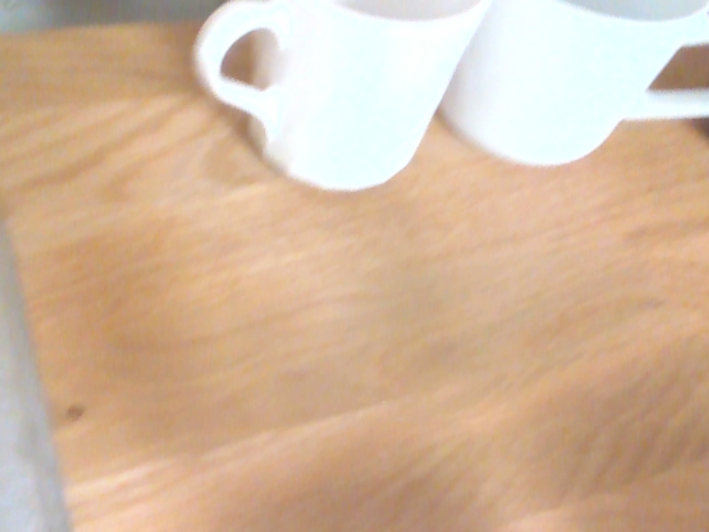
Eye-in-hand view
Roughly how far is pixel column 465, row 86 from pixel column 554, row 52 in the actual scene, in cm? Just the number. 4.2
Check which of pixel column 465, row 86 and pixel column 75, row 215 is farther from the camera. pixel column 465, row 86
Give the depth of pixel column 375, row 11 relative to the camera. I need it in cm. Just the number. 34.7
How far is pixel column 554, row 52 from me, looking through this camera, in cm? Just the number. 32.7
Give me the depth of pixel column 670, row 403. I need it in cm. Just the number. 32.0
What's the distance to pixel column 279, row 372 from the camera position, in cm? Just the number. 29.1
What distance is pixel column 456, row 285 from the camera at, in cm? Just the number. 32.9
